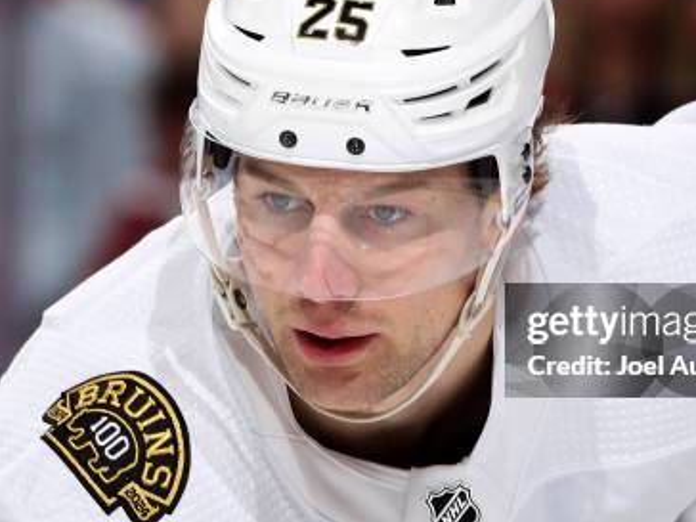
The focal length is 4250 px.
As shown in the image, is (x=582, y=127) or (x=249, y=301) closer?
(x=249, y=301)

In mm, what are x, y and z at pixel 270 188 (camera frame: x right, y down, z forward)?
(-73, -68, 3993)

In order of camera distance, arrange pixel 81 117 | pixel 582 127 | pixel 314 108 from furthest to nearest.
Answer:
pixel 81 117 → pixel 582 127 → pixel 314 108

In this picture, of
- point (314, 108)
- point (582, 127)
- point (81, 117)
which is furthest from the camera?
point (81, 117)

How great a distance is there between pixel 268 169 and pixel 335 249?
110mm

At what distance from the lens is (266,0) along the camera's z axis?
400cm

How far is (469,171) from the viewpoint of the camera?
4.09 meters

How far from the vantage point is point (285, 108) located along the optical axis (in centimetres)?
386

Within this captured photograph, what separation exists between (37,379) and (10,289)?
4.23 meters

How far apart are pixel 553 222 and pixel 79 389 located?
65 cm

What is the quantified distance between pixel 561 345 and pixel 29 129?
4.22 m

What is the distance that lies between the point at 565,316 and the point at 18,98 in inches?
165

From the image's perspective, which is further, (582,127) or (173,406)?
(582,127)

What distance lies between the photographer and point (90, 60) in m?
8.57

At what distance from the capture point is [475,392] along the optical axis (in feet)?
14.3

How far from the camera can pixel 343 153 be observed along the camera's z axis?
385 centimetres

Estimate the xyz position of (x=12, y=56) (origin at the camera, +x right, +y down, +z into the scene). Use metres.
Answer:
(-0.66, -0.40, 8.41)

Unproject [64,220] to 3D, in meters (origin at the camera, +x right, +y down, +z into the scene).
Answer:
(-0.56, -0.08, 8.43)

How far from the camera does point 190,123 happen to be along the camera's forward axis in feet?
13.7

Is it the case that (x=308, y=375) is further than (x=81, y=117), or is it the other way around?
(x=81, y=117)

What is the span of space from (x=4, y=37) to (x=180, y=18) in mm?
368

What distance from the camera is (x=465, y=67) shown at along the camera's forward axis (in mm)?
3944

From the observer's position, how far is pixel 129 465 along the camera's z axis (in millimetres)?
3974
